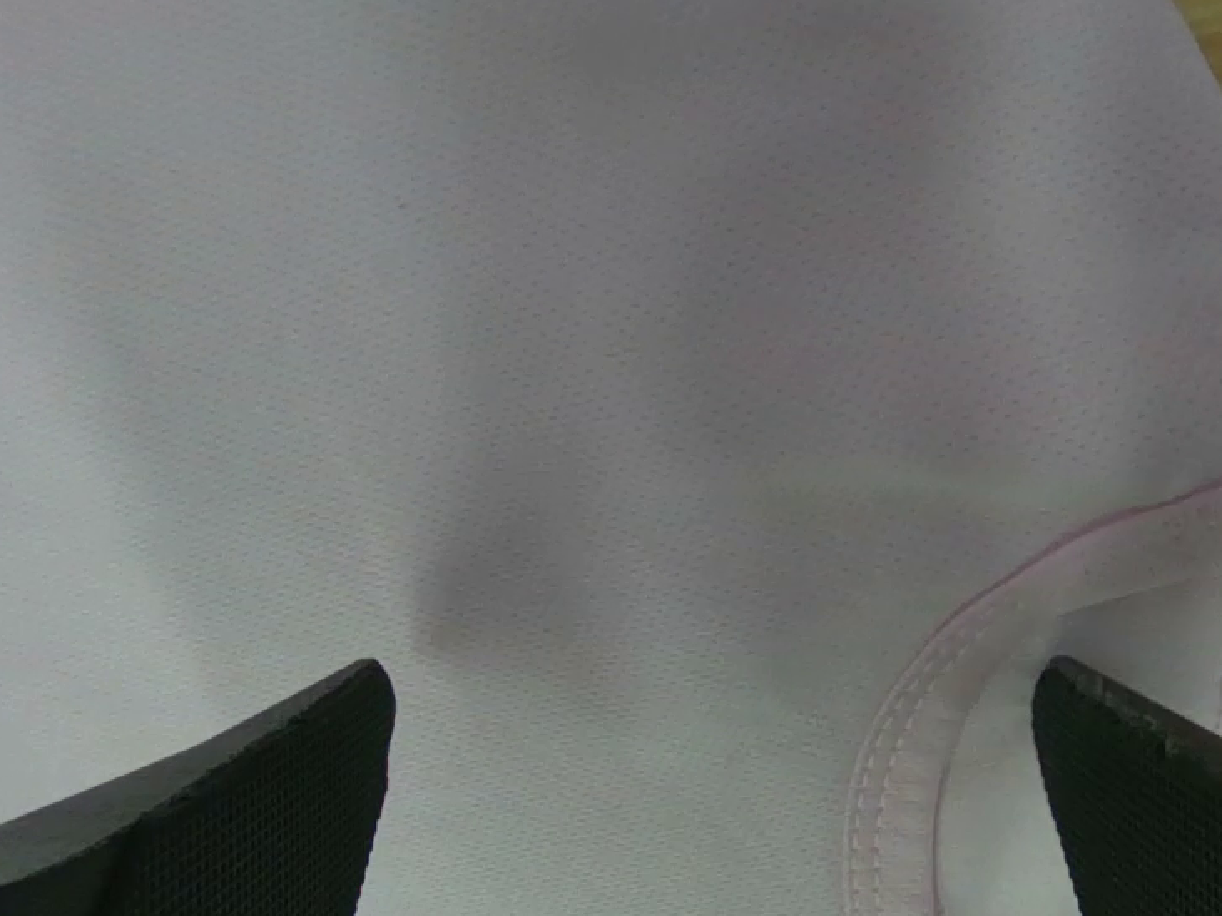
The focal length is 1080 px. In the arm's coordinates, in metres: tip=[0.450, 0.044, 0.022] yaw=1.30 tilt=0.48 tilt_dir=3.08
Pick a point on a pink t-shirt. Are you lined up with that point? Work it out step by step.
Pink t-shirt: pixel (637, 333)
Where the gripper would land: (725, 643)
Gap right in the image ≈ -0.011 m
Gap up in the image ≈ 0.046 m
Image right, in the arm's axes = (cos(yaw), sin(yaw)) = (cos(1.30), sin(1.30)) = (0.267, 0.964)
Image up, in the arm's axes = (-sin(yaw), cos(yaw)) = (-0.964, 0.267)
Move = gap right · image right + gap up · image up = -0.011 · (0.267, 0.964) + 0.046 · (-0.964, 0.267) = (-0.047, 0.002) m
Target = tip + move = (0.450, 0.044) + (-0.047, 0.002) = (0.403, 0.046) m
Length of the move = √((-0.047)² + 0.002²) = 0.047 m
Lined up (within 0.02 m)? 0.047 ≥ 0.02, so no
